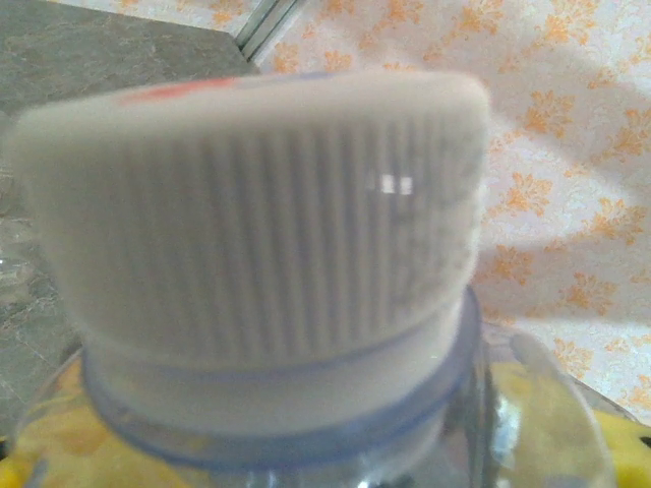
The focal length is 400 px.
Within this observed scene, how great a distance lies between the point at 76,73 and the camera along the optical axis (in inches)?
15.10

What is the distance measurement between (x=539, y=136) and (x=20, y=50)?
1.753 feet

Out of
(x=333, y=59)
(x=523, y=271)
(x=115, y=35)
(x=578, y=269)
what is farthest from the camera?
(x=333, y=59)

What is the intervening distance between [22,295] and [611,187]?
0.560 meters

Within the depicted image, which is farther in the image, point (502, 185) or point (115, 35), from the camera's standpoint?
point (502, 185)

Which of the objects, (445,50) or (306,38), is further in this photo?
(306,38)

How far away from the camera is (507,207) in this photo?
0.500 metres

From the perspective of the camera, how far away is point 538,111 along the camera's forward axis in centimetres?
45.3

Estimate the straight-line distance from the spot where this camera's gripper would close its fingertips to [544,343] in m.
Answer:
0.527

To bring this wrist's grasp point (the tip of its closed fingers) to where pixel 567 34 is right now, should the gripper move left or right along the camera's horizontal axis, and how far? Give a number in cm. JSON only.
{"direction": "right", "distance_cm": 26.0}

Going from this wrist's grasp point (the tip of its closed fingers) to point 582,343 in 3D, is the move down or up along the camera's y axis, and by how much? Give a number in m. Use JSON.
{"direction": "down", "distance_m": 0.088}

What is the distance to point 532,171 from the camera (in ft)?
1.553

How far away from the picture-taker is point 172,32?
0.508 metres

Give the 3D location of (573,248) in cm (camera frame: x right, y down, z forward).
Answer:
(30.1, 0.4, 47.3)

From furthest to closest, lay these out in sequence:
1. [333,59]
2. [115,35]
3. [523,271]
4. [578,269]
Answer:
[333,59], [523,271], [578,269], [115,35]

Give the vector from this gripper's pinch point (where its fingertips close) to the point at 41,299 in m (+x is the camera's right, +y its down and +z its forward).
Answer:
(-0.200, 0.004, 0.188)

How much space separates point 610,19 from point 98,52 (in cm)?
52.4

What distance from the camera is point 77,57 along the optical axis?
392mm

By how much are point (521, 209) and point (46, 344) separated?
50.1 cm

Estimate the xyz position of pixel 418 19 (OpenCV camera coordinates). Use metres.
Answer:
(0.122, -0.281, 0.495)

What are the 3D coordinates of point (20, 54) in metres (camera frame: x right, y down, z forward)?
(-0.267, -0.170, 0.353)

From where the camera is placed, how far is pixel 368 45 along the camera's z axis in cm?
53.8

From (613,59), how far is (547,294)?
0.887 ft

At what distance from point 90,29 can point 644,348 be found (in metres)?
0.712

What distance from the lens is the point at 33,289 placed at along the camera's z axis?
28.1cm

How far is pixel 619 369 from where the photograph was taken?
1.577 ft

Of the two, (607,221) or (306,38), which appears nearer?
(607,221)
